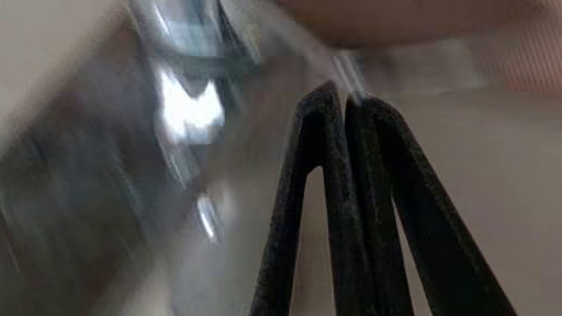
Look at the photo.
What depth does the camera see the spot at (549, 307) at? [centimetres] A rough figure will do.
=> ~22 cm
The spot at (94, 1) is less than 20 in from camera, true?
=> yes
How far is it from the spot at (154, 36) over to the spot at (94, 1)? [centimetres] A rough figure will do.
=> ~13 cm
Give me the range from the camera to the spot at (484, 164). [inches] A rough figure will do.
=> ~8 in
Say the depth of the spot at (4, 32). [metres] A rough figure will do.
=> ~0.30 m
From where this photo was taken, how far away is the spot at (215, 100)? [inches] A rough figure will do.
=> ~5 in
